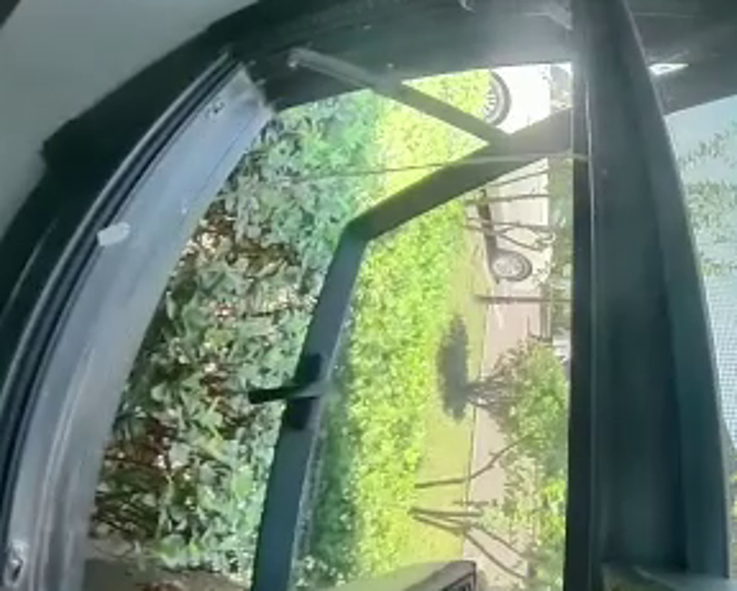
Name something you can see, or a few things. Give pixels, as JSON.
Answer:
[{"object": "screen bar", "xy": [628, 287]}]

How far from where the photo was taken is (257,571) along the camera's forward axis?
47.7 cm

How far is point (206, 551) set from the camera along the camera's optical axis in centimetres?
54.0

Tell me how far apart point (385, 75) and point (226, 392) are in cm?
51.9

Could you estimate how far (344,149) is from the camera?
92.2 cm

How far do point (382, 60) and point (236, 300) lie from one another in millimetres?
429

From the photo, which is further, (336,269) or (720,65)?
(336,269)

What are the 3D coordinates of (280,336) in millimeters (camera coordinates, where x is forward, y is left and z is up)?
(758, 163, -72)

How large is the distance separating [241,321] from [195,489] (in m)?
0.275

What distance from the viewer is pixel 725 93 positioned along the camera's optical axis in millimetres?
312

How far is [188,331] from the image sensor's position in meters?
0.625

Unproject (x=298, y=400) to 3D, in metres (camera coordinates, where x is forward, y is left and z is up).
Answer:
(0.588, 0.107, -0.149)

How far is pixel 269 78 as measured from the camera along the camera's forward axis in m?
0.586

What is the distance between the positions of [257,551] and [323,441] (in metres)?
0.185

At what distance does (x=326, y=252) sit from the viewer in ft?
2.927

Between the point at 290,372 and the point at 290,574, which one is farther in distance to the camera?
the point at 290,372

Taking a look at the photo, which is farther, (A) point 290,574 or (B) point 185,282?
(B) point 185,282

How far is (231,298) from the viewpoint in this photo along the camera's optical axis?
0.696 meters
